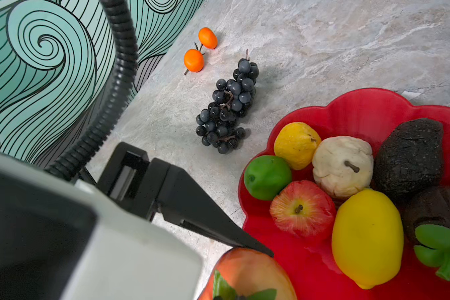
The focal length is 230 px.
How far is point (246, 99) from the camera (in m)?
0.367
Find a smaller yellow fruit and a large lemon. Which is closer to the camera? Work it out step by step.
Smaller yellow fruit: pixel (298, 139), depth ≈ 26.7 cm
Large lemon: pixel (367, 241), depth ≈ 20.5 cm
Compare the depths: 20.5 < 26.7
Closer: large lemon
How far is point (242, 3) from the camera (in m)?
0.540
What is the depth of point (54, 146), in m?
0.580
